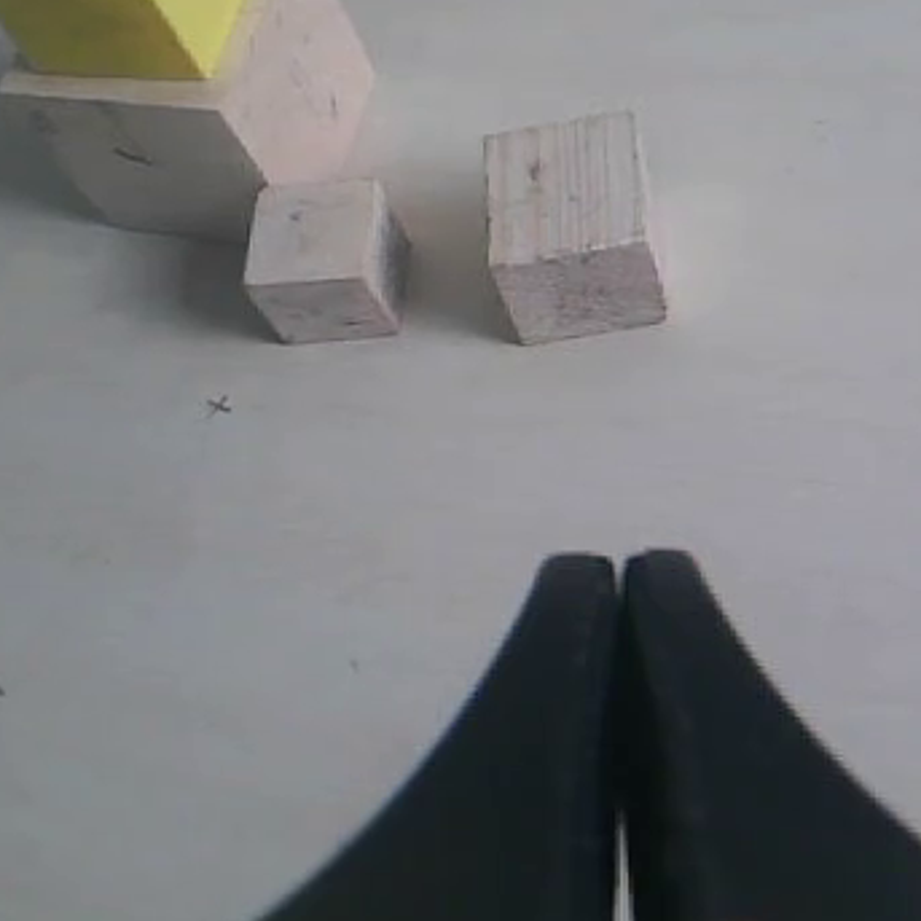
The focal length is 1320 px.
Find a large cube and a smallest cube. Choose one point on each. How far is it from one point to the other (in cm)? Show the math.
Large cube: at (167, 154), depth ≈ 43.2 cm
Smallest cube: at (328, 248), depth ≈ 41.8 cm
Gap in the image plane ≈ 6.3 cm
Depth gap = 43.2 - 41.8 = 1.4 cm
Distance = sqrt(gap in the image plane^2 + depth gap^2) = sqrt(6.3^2 + 1.4^2) = 6.5 cm
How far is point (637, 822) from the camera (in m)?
0.100
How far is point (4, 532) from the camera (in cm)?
43.3
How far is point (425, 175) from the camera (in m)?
0.476
